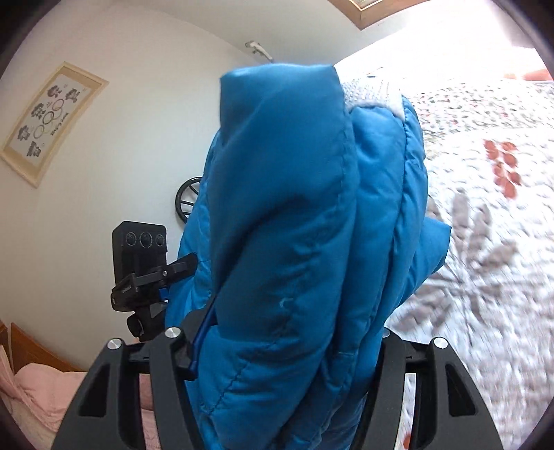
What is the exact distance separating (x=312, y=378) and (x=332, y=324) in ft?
0.078

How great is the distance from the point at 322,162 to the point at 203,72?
6.150ft

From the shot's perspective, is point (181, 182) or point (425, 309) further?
point (181, 182)

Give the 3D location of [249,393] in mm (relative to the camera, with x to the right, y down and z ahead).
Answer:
(-10, 59, 63)

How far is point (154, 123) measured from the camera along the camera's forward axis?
109.7cm

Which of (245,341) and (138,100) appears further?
(138,100)

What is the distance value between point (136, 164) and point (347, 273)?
4.587 feet

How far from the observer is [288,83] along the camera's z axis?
5.3 centimetres

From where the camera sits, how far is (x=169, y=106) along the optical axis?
1147mm

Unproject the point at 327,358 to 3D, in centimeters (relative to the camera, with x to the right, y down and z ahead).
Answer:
(1.8, 4.5, 6.7)

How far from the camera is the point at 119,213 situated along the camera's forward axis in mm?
996

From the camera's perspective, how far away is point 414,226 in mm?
69

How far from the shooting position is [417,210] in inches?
2.72

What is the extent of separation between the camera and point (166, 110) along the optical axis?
1.137 metres

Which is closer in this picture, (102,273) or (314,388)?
(314,388)

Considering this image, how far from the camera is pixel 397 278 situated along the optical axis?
6.7 centimetres
